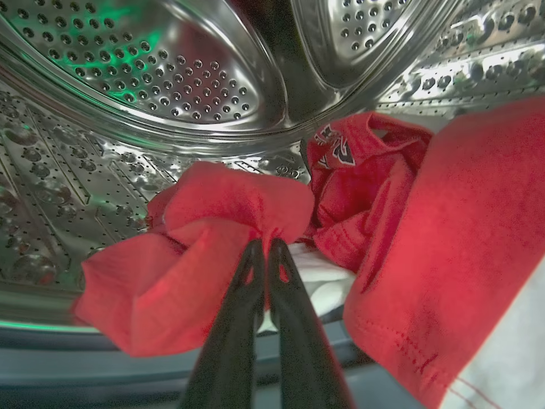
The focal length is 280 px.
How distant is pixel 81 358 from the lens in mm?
140

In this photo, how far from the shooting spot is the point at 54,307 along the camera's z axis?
14.8 cm

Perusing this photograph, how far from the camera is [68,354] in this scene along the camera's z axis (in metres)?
0.138

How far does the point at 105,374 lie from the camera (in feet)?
0.463

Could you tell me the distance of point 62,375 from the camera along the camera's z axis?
131 mm

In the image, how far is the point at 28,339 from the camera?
0.429 feet

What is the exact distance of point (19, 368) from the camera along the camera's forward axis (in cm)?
12.2
